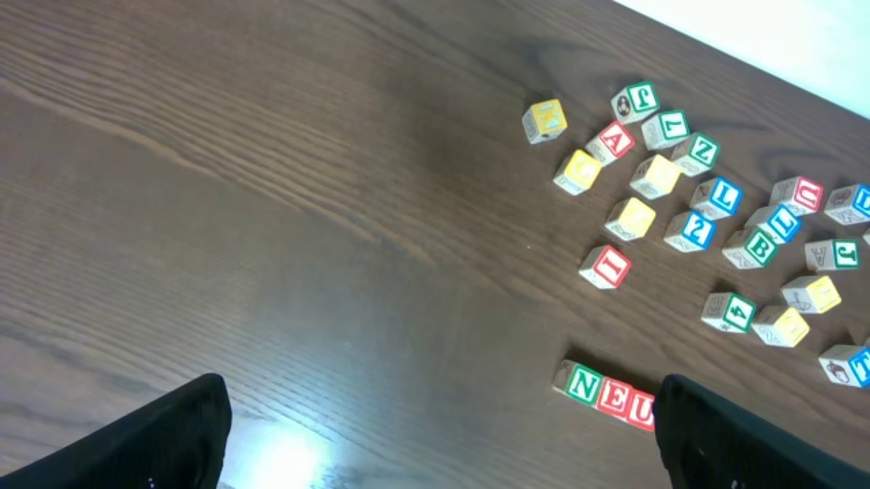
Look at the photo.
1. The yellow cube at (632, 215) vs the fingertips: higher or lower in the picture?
The yellow cube at (632, 215) is higher in the picture.
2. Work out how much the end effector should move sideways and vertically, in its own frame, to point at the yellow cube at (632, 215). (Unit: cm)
You'd move 18.8 centimeters right and 8.9 centimeters down.
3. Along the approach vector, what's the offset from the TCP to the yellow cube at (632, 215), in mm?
Approximately 324 millimeters.
